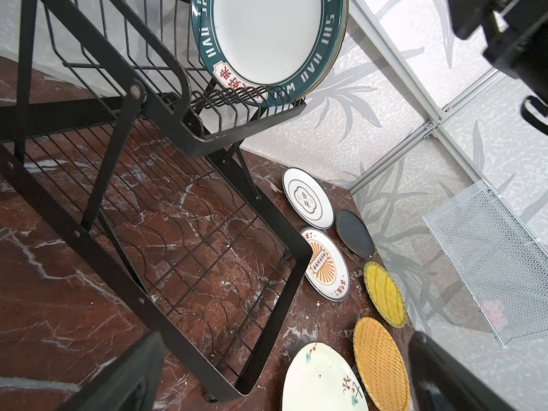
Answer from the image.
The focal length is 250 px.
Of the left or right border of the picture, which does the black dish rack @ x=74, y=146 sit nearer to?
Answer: Left
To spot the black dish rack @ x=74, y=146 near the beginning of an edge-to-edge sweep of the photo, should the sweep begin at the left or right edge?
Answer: Left
